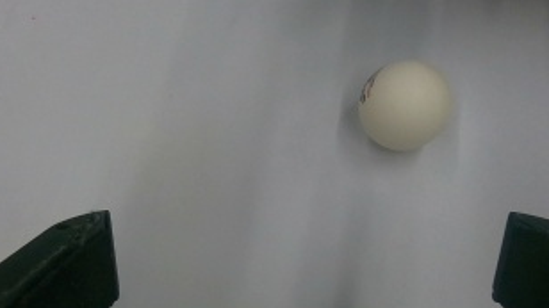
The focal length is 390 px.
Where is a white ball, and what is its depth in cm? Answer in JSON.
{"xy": [405, 105], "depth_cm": 16.0}
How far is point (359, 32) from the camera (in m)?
0.220
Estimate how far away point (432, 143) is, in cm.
19.1
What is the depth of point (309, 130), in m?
0.204
